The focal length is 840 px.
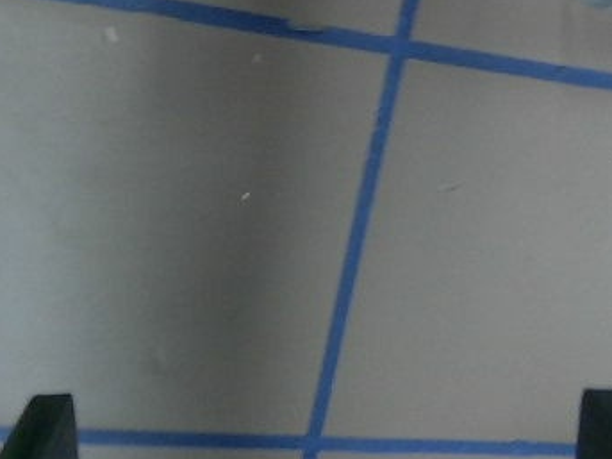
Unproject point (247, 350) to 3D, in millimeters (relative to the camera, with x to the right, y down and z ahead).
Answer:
(-34, 70, 483)

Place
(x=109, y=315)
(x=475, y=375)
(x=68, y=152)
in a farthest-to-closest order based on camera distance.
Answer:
1. (x=475, y=375)
2. (x=109, y=315)
3. (x=68, y=152)

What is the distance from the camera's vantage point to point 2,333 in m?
0.44

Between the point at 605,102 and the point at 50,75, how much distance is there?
31.7 centimetres

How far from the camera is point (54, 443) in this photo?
0.13 metres

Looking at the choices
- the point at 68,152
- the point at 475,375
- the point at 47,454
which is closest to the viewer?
the point at 47,454

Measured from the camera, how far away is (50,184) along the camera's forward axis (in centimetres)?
42.5

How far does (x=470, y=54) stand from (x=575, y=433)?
0.27m

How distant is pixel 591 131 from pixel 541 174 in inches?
1.54

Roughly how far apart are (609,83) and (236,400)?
28.7 cm

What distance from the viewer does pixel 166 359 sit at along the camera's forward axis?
1.545 ft

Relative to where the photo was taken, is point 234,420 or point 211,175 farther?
point 234,420

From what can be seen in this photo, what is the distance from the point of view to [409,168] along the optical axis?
18.80 inches

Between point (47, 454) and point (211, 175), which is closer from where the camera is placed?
point (47, 454)

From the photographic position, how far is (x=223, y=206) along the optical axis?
0.45 metres

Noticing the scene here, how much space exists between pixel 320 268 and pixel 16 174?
0.573 feet

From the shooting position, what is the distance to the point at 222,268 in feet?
1.52

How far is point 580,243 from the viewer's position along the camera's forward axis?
20.61 inches

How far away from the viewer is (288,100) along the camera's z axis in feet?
1.46

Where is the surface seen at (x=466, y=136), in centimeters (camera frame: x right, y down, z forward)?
(9.2, -5.3, 48.1)

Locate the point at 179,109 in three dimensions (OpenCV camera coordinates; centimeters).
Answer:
(-6.6, -6.3, 43.2)

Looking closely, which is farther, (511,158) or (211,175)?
(511,158)

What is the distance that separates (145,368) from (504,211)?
22.9cm
